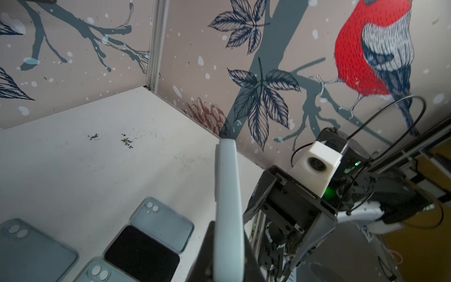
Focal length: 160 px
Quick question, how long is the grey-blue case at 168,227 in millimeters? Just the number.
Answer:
152
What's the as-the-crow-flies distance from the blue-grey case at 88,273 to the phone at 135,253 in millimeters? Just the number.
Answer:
79
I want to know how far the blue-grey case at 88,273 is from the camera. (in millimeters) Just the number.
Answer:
303
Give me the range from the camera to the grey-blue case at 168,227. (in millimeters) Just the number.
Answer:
410
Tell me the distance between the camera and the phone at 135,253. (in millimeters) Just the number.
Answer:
346
